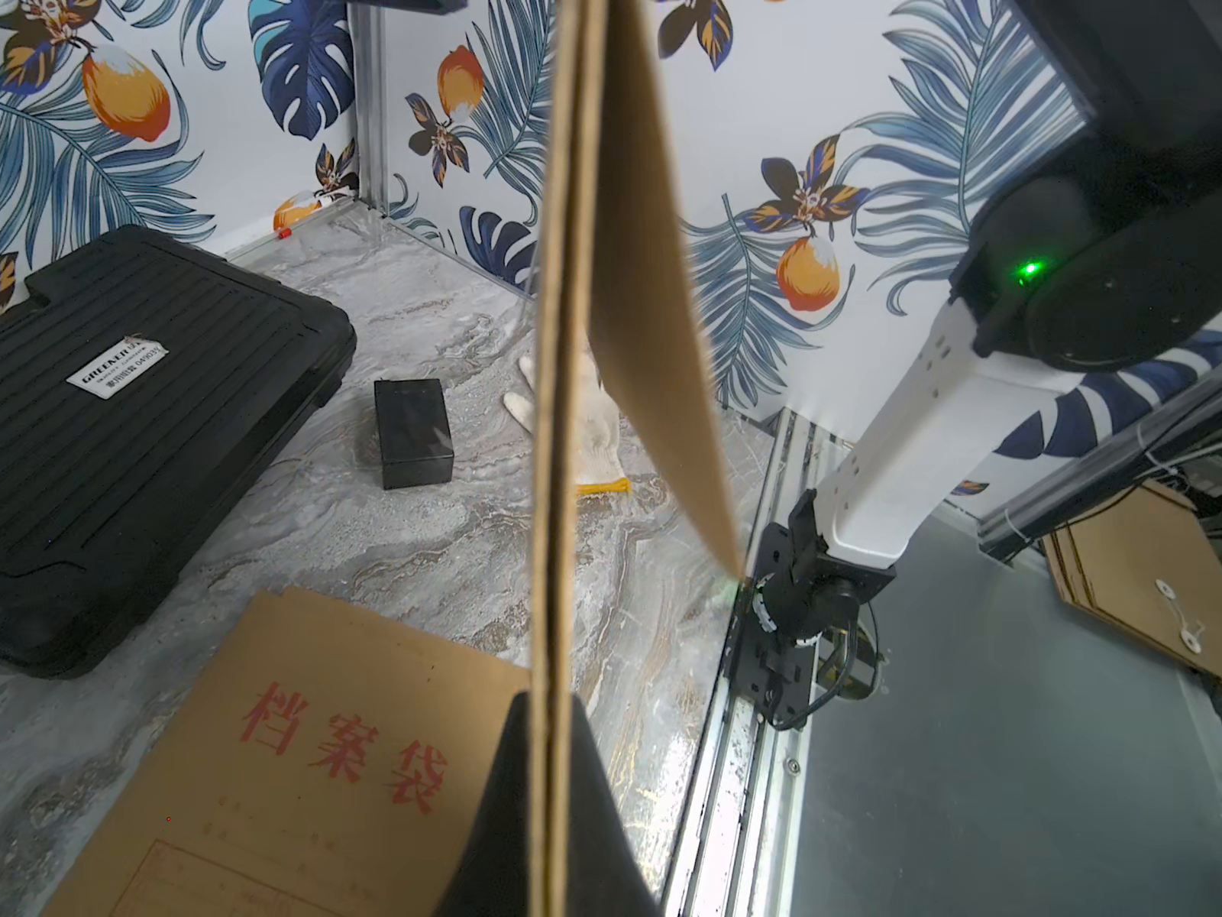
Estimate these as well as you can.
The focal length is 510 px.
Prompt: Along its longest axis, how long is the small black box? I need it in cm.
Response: It's about 10.9 cm long.

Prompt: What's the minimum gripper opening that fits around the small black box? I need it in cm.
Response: Looks like 6.9 cm.

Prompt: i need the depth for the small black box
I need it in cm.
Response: Around 51.1 cm.

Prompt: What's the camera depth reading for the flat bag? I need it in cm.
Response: 36.8 cm or so.

